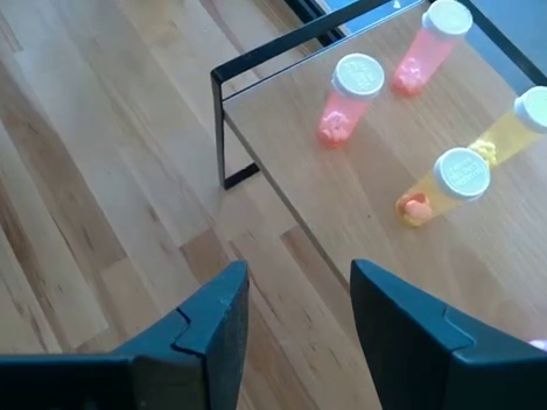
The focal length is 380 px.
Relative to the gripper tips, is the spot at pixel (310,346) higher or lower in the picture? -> The spot at pixel (310,346) is lower in the picture.
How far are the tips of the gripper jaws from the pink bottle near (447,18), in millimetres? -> Around 197mm, I'd say.
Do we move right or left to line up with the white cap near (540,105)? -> Easy: right.
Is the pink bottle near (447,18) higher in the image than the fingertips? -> Yes.
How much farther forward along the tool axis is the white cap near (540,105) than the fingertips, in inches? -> Looks like 4.6in.
